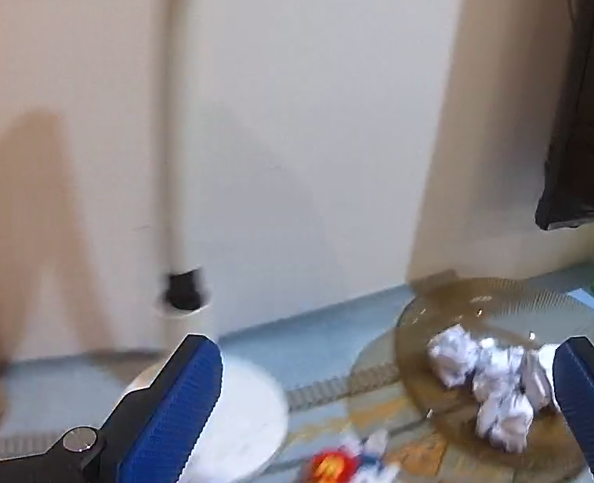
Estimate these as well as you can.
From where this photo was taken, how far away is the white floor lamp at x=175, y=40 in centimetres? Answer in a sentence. The white floor lamp at x=175, y=40 is at a depth of 28.5 centimeters.
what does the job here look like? probably gathering crumpled paper onto a plate
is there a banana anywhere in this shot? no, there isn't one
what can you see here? a see-through brownish plate with crumpled white paper on it, a white pole on a round base, a small red, white and blue item, a dark object by the wall and two blue gripper fingers.
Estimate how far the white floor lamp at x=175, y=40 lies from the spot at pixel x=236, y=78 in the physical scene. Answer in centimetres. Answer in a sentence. The distance separating the spot at pixel x=236, y=78 and the white floor lamp at x=175, y=40 is roughly 10.9 centimeters.
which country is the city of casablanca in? casablanca is in morocco.
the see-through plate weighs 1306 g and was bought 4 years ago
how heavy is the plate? 1306 g
